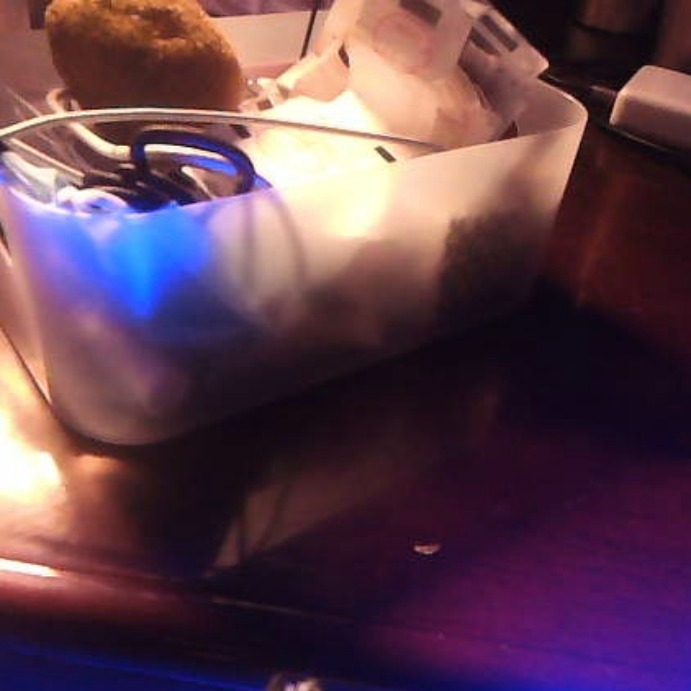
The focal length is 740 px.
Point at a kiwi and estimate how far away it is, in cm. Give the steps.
Position in the image: (144, 49)
Edge pixels: (51, 55), (236, 55)
Span in the image = 236 - 51 = 185 px
True span: about 6.3 cm
Distance from the camera = focal length * true span / span in the image = 740 * 6.3 / 185 = 25.2 cm
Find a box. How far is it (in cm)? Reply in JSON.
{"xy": [321, 277], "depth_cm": 24.5}
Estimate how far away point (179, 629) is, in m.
0.198
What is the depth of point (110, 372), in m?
0.225
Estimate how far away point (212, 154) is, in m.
0.205
